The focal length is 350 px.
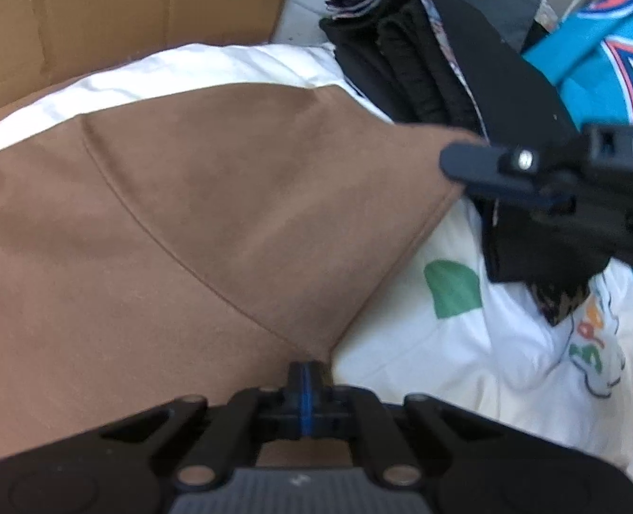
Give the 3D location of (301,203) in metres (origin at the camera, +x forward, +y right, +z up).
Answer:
(0.177, -0.007, 0.027)

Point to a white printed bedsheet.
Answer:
[469, 358]

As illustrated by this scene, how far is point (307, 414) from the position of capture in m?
0.092

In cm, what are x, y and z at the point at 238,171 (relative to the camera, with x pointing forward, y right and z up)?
(18.5, -4.2, 4.8)

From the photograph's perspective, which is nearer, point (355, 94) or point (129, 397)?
point (129, 397)

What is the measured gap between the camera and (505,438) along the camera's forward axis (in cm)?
6.3

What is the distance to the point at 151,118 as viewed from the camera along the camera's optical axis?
0.189 metres

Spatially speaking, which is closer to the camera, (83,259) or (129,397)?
(129,397)

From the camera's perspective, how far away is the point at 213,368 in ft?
0.432

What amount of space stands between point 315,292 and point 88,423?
0.114m

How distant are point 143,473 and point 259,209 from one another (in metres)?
0.141

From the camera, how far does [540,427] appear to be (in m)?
0.165

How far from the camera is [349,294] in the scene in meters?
0.160

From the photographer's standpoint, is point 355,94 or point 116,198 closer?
point 116,198

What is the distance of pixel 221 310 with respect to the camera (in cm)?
14.5

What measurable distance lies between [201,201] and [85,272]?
6.8cm

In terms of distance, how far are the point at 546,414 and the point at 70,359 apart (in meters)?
0.266

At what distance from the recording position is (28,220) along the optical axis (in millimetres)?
136
